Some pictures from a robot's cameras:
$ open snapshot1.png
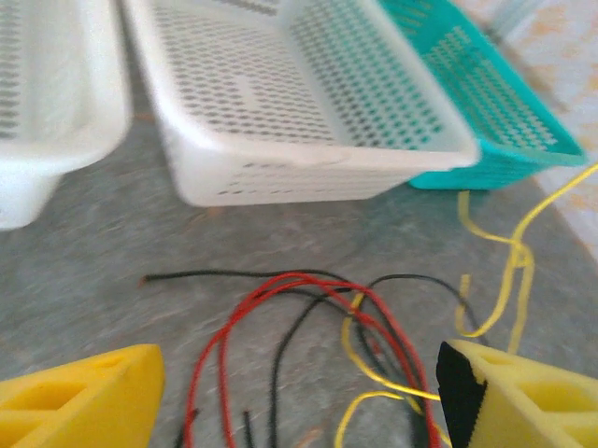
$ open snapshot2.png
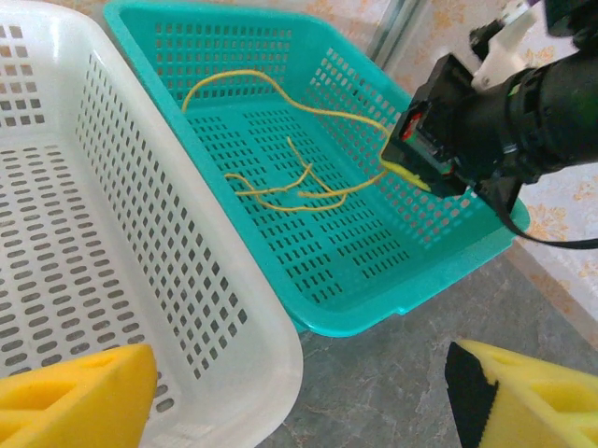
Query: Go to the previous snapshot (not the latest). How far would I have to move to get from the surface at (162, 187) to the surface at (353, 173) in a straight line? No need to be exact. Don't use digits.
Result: Fourteen centimetres.
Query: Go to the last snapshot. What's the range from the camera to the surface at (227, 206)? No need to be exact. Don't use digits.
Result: Twenty-one centimetres.
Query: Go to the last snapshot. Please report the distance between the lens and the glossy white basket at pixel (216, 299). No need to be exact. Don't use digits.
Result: Twenty-one centimetres.
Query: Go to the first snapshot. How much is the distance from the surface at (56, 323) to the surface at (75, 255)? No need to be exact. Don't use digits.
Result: Four centimetres.
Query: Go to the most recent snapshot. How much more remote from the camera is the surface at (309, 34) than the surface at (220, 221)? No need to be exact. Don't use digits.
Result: Twenty-four centimetres.
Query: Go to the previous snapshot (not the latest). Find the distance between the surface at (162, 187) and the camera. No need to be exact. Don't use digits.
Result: Twenty-seven centimetres.
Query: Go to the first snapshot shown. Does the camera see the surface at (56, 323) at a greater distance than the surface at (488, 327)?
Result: No.
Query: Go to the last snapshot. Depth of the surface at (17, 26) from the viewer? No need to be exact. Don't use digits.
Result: Twenty-eight centimetres.
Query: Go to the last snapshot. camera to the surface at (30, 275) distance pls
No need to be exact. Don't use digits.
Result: Twenty-five centimetres.
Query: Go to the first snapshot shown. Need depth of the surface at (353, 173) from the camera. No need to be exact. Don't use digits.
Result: Twenty-six centimetres.
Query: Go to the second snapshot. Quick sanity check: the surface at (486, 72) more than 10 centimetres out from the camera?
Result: Yes.
